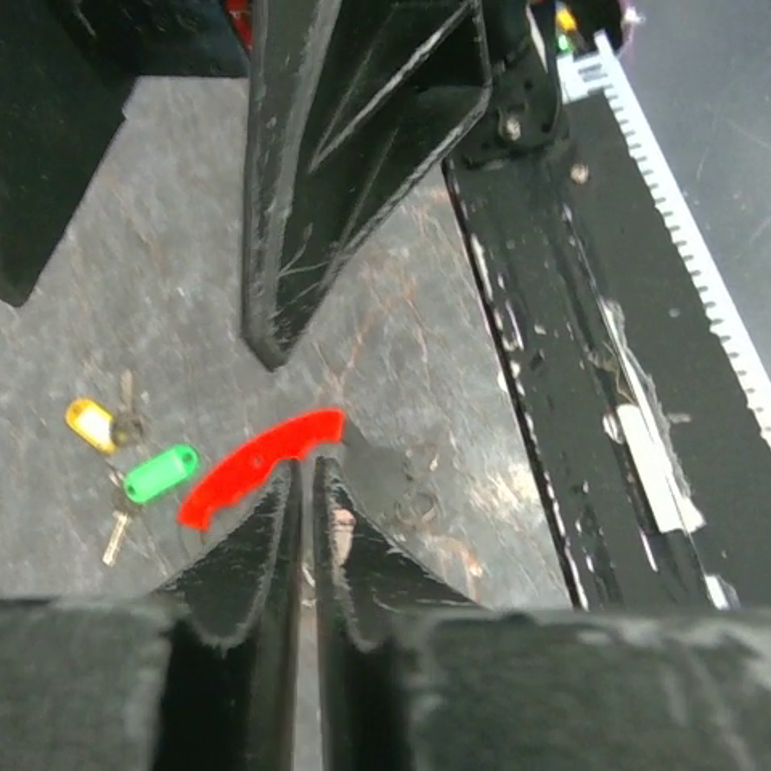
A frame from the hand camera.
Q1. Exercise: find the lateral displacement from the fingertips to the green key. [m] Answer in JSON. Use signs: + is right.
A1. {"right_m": -0.09}

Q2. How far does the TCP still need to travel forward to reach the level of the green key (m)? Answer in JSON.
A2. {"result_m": 0.15}

